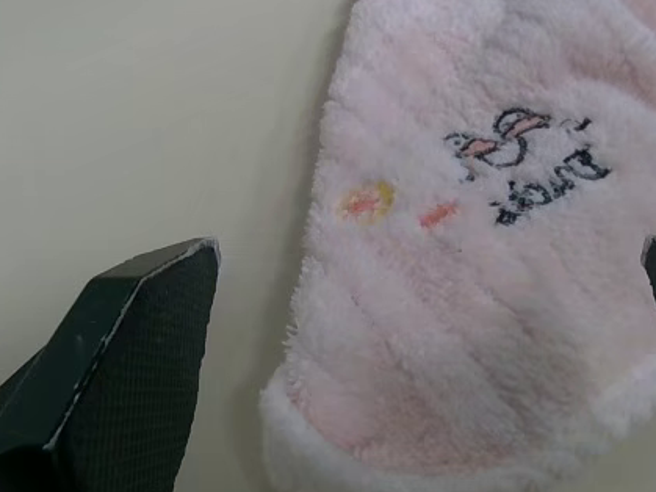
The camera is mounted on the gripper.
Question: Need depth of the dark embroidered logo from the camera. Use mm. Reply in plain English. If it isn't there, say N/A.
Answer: Depth: 146 mm.

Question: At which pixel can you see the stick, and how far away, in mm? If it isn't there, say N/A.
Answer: N/A

